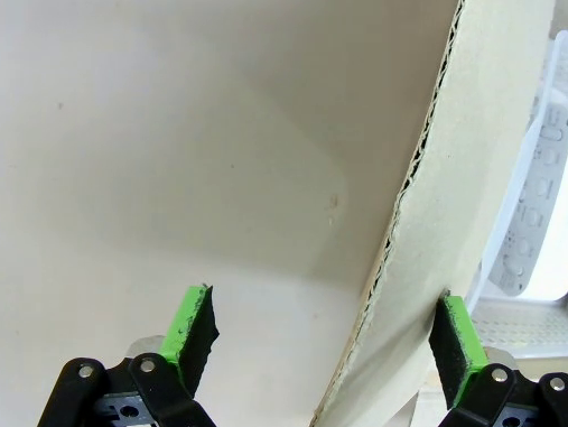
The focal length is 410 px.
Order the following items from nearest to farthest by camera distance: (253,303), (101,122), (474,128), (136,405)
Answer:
1. (136,405)
2. (474,128)
3. (101,122)
4. (253,303)

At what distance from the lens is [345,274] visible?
11.53 inches

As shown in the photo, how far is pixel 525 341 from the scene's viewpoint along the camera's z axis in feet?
0.94

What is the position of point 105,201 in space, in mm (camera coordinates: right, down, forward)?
(-117, -7, 249)

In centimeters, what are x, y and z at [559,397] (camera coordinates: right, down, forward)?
(7.4, 5.1, 8.4)

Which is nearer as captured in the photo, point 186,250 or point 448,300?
point 448,300

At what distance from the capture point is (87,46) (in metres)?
0.22

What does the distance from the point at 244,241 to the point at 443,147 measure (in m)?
0.18

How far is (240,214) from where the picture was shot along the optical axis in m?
0.27

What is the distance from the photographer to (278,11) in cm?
23.0

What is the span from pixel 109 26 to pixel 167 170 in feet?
0.33

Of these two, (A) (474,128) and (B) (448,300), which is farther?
(B) (448,300)

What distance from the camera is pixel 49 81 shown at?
0.22 metres

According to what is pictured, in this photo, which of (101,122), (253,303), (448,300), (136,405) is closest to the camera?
(136,405)

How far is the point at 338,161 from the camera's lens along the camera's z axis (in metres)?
0.27

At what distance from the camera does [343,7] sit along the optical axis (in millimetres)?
235

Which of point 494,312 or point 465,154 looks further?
point 494,312

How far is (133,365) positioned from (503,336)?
0.29 meters

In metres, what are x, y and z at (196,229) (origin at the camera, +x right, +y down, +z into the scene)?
(-0.058, 0.011, 0.265)

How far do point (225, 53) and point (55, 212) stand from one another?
154 mm

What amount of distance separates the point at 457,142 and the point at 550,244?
0.879 feet

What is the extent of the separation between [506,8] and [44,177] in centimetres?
26.9

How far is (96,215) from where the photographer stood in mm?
251
